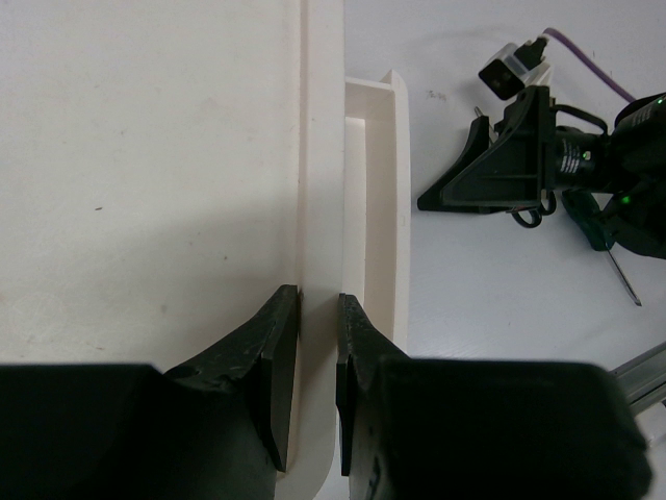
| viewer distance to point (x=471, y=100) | 47.6cm |
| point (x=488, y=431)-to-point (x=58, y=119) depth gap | 10.0cm |
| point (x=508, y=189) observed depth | 34.6cm |
